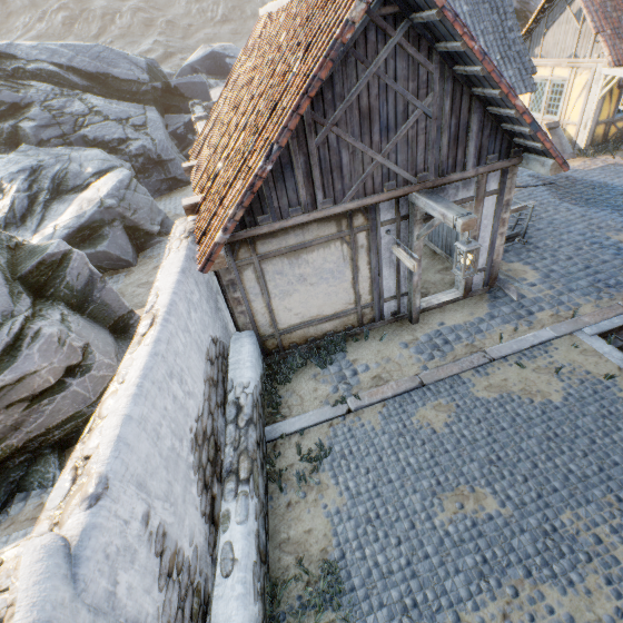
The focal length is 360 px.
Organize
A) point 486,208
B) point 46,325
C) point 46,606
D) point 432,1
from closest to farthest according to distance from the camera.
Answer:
point 46,606 → point 432,1 → point 46,325 → point 486,208

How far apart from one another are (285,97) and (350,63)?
0.96 metres

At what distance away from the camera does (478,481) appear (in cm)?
512

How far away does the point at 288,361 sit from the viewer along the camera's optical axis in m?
7.21

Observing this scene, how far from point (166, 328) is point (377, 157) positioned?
13.0 ft

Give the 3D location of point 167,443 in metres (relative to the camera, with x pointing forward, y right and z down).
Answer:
(3.68, -1.47, 1.34)

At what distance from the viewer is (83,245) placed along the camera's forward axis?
11.4m

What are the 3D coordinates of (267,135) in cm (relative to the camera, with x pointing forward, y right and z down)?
(464, -58, -233)

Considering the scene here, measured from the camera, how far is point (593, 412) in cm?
563

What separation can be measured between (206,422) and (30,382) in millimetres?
3108

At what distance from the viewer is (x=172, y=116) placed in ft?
69.0

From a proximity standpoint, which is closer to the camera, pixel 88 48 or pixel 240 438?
pixel 240 438

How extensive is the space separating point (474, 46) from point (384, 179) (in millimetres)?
1992

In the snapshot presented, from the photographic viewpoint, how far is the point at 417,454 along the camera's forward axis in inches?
219

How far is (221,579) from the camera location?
3886mm

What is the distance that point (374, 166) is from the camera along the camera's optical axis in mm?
5503

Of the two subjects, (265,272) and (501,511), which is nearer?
(501,511)

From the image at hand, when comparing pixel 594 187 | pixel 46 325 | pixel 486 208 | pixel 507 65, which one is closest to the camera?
pixel 46 325

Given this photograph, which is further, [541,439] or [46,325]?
[46,325]

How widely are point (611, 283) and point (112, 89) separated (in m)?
24.3

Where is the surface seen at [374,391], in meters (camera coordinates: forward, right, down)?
(6.53, 1.15, 1.44)

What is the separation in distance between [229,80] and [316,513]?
10.7 meters

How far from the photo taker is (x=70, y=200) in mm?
12268
